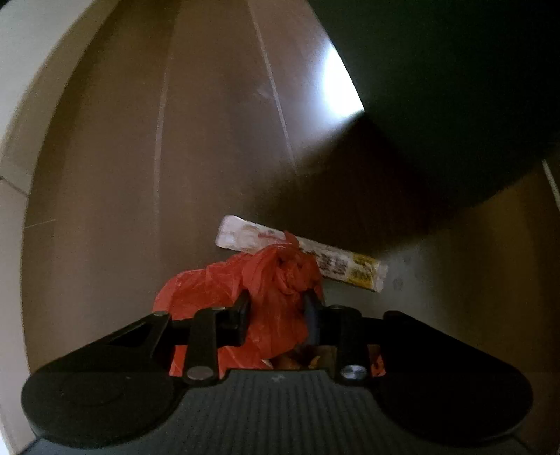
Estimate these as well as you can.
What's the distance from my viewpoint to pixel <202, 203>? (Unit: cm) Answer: 22.3
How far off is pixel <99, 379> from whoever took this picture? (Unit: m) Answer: 0.048
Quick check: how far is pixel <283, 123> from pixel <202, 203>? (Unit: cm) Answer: 11.3
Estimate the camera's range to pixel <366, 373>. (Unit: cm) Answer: 6.0
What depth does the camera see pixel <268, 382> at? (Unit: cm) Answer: 5.9
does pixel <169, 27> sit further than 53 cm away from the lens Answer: no
